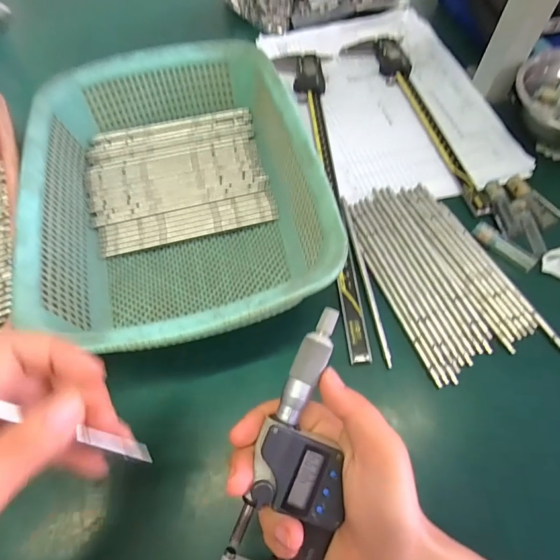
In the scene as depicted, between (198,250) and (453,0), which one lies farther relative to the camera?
(453,0)

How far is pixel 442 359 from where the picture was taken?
0.975 feet

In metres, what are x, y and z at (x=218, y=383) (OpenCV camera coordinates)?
(-0.050, 0.084, 0.315)

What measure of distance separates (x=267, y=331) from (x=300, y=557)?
156mm

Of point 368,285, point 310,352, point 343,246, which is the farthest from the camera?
point 368,285

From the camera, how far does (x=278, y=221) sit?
0.360 m

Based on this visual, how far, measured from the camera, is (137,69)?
1.238 feet

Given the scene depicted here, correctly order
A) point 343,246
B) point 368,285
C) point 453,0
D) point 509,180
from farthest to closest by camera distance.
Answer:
1. point 453,0
2. point 509,180
3. point 368,285
4. point 343,246

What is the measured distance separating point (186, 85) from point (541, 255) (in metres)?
0.372

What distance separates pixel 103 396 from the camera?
0.619 ft

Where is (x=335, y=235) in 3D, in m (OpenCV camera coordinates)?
(0.037, -0.030, 0.263)

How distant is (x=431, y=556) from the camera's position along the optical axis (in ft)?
0.612

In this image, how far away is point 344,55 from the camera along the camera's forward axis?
46.9cm

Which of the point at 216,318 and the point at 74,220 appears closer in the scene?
the point at 216,318

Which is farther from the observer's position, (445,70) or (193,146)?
(445,70)

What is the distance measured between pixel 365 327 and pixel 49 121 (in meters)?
0.329

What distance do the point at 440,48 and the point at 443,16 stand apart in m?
0.079

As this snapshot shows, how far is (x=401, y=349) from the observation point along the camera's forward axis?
307 mm

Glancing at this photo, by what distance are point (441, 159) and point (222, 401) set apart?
311 millimetres

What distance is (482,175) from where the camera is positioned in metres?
0.376

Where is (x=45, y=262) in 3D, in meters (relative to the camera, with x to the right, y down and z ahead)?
(-0.170, -0.013, 0.283)

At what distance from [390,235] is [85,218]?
10.98 inches

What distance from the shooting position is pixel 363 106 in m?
0.430
